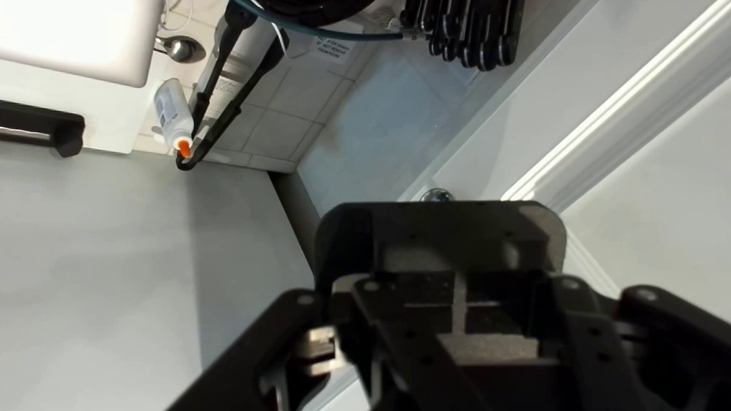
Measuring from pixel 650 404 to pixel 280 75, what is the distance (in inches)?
28.40

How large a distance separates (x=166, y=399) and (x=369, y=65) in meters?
0.60

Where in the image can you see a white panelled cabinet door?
(668, 220)

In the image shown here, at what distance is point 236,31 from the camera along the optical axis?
0.57 metres

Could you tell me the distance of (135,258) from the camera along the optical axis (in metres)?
0.60

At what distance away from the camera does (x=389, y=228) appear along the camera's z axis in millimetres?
140

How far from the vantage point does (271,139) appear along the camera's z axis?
2.742ft

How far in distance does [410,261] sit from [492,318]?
0.03m

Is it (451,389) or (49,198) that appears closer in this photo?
(451,389)

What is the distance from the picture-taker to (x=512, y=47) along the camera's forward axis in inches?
19.93

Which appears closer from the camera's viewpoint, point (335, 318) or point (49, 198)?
point (335, 318)

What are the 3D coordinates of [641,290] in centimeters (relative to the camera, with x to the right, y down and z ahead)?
(7.4, 2.3, 11.7)

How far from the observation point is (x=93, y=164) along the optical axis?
661 millimetres

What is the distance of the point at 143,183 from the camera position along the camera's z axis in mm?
695

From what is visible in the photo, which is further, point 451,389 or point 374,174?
point 374,174

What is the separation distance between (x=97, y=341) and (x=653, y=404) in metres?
0.57

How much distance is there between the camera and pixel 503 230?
0.14 meters

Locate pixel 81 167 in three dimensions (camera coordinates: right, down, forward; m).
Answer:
(-0.417, -0.056, 0.645)
